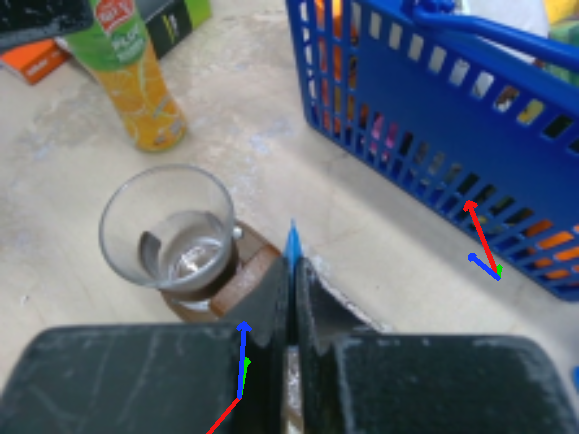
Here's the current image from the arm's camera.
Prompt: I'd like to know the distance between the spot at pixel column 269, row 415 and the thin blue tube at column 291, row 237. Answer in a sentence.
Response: I'd say 8.3 cm.

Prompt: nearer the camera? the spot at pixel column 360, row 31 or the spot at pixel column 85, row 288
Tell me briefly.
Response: The spot at pixel column 360, row 31, it seems.

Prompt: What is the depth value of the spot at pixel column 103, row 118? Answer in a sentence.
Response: I'd estimate 42.4 cm.

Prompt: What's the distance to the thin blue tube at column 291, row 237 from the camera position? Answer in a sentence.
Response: That's 14.0 cm.

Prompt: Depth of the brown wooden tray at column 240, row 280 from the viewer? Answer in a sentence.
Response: Its depth is about 23.3 cm.

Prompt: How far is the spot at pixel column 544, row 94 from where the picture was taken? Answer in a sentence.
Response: That's 18.2 cm.

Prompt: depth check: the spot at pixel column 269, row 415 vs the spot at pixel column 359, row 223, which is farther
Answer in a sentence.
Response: The spot at pixel column 359, row 223 is more distant.

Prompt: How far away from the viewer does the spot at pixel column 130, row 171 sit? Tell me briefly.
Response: 39.3 cm from the camera.

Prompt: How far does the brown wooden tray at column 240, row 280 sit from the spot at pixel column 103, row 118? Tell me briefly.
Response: Estimated: 31.9 cm.

